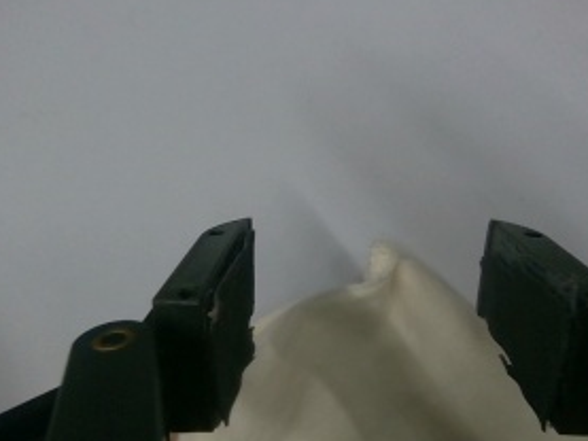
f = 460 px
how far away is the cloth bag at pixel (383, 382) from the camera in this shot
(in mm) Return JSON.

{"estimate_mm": 103}

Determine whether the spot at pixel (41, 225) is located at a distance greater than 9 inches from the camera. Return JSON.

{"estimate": false}

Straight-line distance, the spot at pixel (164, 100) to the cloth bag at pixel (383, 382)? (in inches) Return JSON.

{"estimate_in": 5.3}

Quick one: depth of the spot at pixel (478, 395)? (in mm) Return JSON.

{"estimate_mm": 91}

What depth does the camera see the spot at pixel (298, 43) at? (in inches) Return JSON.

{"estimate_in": 7.2}

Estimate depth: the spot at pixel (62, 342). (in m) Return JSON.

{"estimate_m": 0.144}

